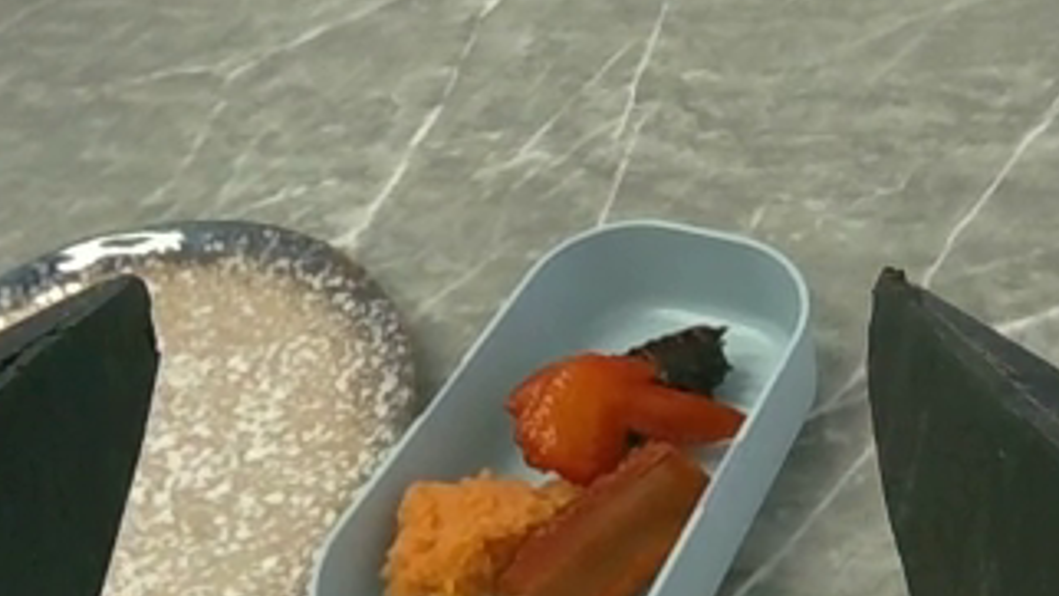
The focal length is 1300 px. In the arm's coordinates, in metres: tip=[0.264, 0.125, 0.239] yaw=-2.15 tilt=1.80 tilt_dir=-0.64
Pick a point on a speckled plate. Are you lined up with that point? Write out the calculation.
Speckled plate: pixel (284, 353)
Where the gripper would land if it went straight down: below the image
Error right in the image ~ -0.161 m
Error up in the image ~ 0.247 m
Image right, in the arm's axes = (cos(yaw), sin(yaw)) = (cos(-2.15), sin(-2.15)) = (-0.547, -0.837)
Image up, in the arm's axes = (-sin(yaw), cos(yaw)) = (0.837, -0.547)
Move = error right * image right + error up * image up = -0.161 * (-0.547, -0.837) + 0.247 * (0.837, -0.547) = (0.295, 0.000) m
New position = tip + move = (0.264, 0.125) + (0.295, 0.000) = (0.559, 0.125) m
Distance to move = sqrt(0.295**2 + 0.000**2) = 0.295 m
Lined up (within 0.02 m)? 0.295 >= 0.02, so no
